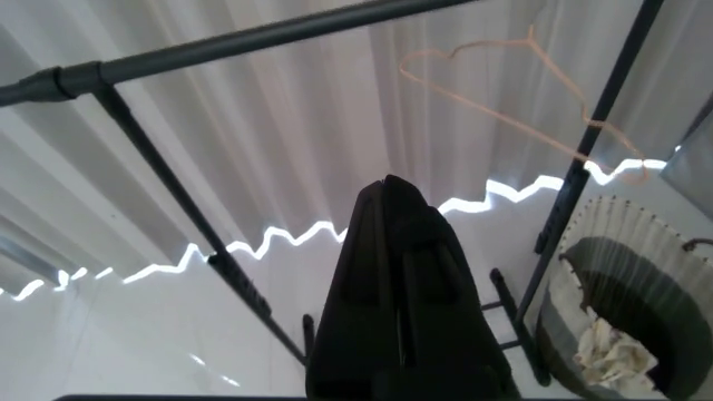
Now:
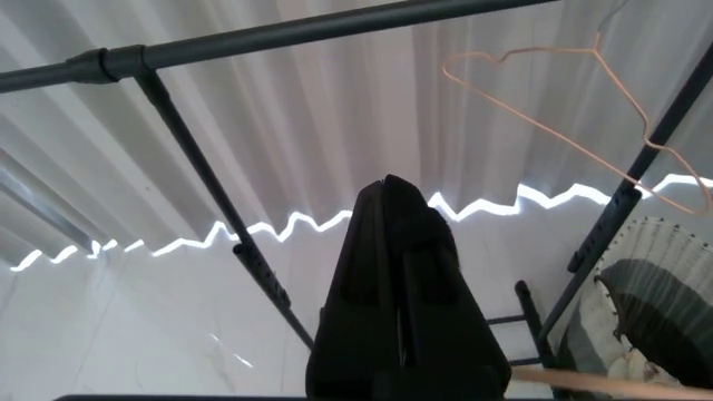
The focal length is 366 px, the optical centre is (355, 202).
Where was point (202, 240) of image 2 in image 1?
[175, 264]
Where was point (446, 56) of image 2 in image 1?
[402, 58]
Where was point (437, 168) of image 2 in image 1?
[407, 170]
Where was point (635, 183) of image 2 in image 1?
[584, 161]
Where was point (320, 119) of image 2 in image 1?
[286, 128]
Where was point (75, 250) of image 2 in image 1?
[40, 284]
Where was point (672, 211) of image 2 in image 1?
[626, 189]
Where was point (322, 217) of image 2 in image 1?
[297, 230]
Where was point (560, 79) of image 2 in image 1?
[512, 73]
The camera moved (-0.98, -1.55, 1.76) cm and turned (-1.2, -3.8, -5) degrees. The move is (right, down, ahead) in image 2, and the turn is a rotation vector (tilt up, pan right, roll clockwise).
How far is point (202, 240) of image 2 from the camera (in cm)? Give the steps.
In image 1: (175, 264)
Lens distortion: small
Corrected for the turn = (175, 264) rotated by (1.2, 3.8, 5) degrees = (200, 240)
Disparity in x = 200 - 202 = -2 px, too small to triangulate
Estimated depth ≈ 162.4 cm
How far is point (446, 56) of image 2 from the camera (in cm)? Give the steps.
In image 1: (402, 58)
Lens distortion: small
Corrected for the turn = (402, 58) rotated by (1.2, 3.8, 5) degrees = (440, 53)
Disparity in x = 440 - 446 = -6 px, too small to triangulate
Estimated depth ≈ 101.1 cm
